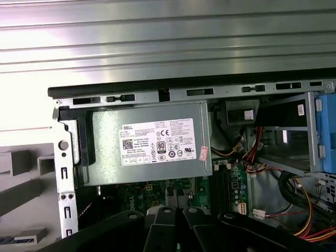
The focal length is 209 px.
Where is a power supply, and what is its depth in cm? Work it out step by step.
Location: (153, 142)
Endpoints: (94, 148), (208, 138)
Apparent span = √((208 - 94)² + (148 - 138)²) = 114 px
Actual span ≈ 11.8 cm
Distance = focal length × actual span / apparent span = 209 × 11.8 / 114 = 21.6 cm
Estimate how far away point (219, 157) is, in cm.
36.6
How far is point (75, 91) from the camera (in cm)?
20.1
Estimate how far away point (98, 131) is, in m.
0.213
